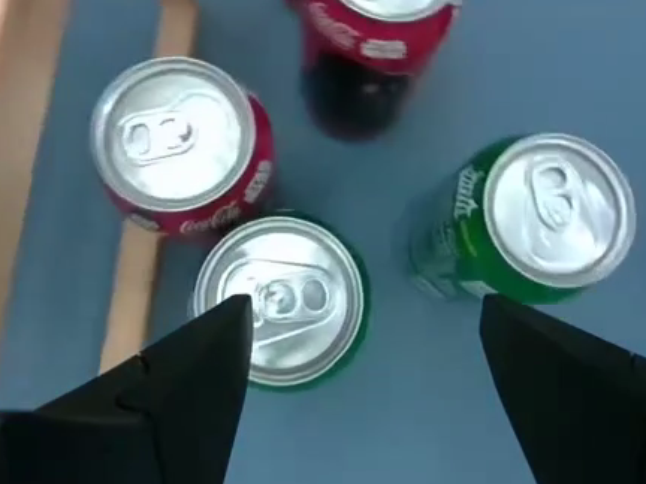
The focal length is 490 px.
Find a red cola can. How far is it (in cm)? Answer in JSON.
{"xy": [380, 2], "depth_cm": 17.7}
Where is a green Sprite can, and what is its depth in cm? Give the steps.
Pixel: (280, 262)
Endpoints: (229, 233), (343, 364)
Size in pixels = √((343 - 229)² + (364 - 233)²) = 174 px
True size ≈ 5.7 cm
Distance = focal length · true size / size in pixels = 490 · 5.7 / 174 = 16.1 cm
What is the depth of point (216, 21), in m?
0.30
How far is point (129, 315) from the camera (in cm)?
26.3
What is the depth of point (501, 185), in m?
0.17
